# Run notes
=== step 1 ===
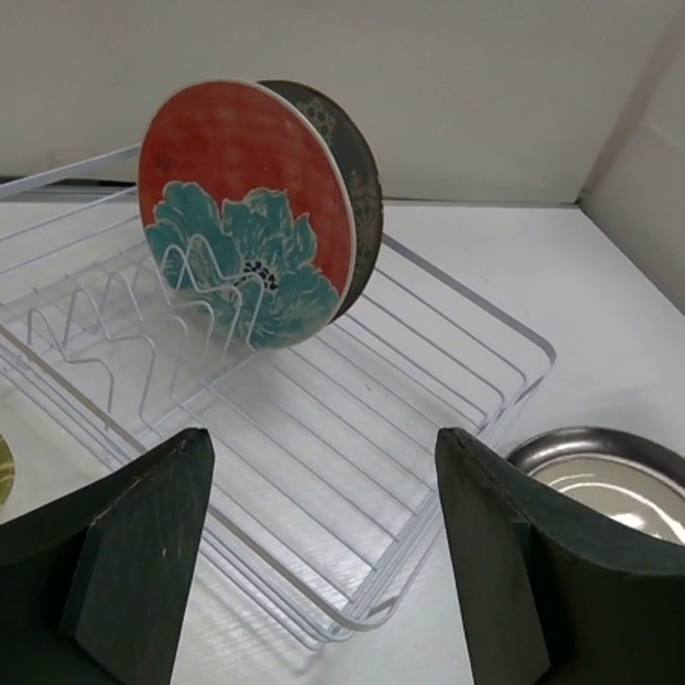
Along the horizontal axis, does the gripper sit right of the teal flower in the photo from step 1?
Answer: Yes.
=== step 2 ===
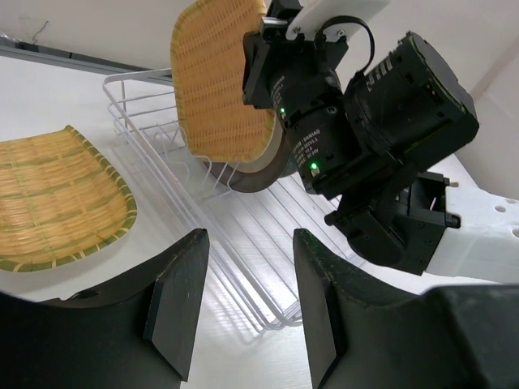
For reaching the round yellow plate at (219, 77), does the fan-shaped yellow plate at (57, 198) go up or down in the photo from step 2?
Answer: up
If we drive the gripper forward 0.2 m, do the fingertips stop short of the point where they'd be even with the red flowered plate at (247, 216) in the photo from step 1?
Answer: Yes.
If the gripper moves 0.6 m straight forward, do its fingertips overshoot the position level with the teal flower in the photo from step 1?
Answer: Yes.
